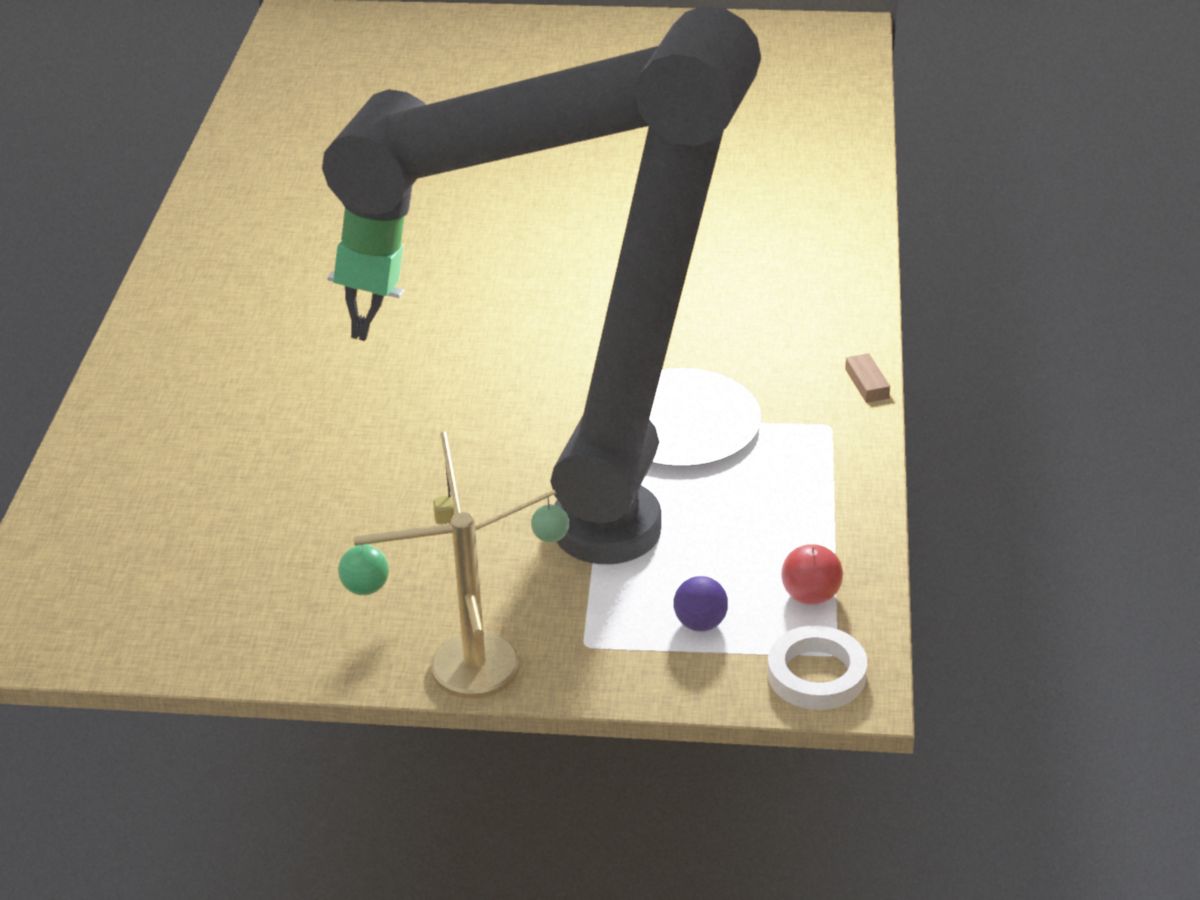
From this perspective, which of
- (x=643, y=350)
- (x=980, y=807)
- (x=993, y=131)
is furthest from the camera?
(x=993, y=131)

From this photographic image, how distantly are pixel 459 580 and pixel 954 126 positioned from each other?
10.036 ft

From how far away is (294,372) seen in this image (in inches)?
113.15

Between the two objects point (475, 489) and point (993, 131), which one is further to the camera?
point (993, 131)

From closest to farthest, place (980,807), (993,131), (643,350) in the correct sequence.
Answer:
(643,350)
(980,807)
(993,131)

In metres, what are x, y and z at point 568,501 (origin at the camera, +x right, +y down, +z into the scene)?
(-0.039, 0.063, 2.501)

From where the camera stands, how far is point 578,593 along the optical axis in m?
2.499

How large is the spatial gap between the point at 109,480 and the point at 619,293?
2.620ft

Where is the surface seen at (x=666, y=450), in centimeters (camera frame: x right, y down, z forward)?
(8.8, 0.1, 270.5)

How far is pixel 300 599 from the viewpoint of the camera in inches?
98.50

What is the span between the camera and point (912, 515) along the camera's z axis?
3868mm

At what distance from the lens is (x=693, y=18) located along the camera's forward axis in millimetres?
2143

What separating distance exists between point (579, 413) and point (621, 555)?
31.9cm

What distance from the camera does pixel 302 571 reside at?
254.2 cm

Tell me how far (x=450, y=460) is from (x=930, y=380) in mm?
2023

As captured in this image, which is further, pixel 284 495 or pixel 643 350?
pixel 284 495

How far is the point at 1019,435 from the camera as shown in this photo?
4.052 meters

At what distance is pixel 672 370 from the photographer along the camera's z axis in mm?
2828

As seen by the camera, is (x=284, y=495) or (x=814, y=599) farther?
(x=284, y=495)

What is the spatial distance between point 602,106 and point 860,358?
0.782 m

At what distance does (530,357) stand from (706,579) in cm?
59.7

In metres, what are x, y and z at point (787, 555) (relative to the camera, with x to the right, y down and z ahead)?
(0.226, 0.127, 2.461)

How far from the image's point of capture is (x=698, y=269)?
305.6cm
